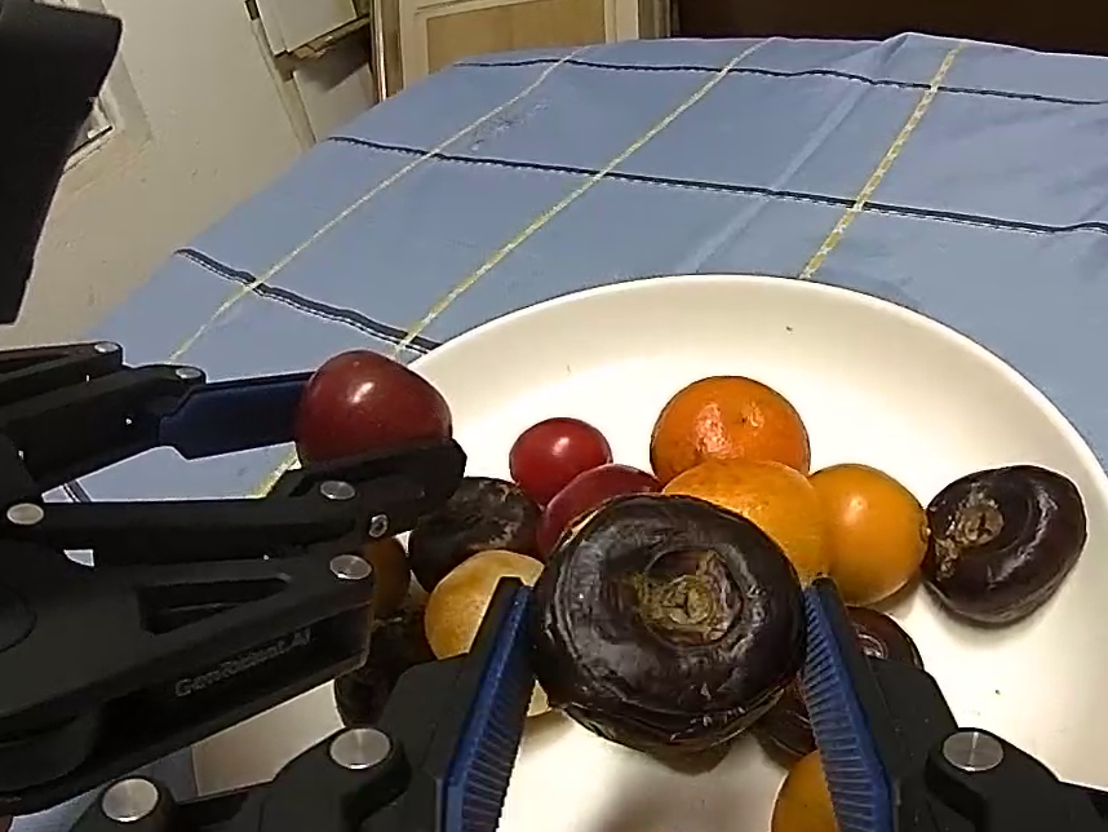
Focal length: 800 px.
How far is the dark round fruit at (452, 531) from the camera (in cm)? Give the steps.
Actual size ≈ 3.9 cm
Opposite edges: (408, 547), (534, 504)
Size in the image = √((534 - 408)² + (547 - 504)²) = 133 px
Depth = focal length · actual size / size in the image = 800 · 3.9 / 133 = 23.5 cm
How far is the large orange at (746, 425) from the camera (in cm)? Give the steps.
Actual size ≈ 4.2 cm
Opposite edges: (652, 432), (803, 422)
Size in the image = √((803 - 652)² + (432 - 422)²) = 151 px
Depth = focal length · actual size / size in the image = 800 · 4.2 / 151 = 22.3 cm
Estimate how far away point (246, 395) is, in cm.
17.8
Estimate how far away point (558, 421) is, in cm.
24.2
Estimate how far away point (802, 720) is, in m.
0.166
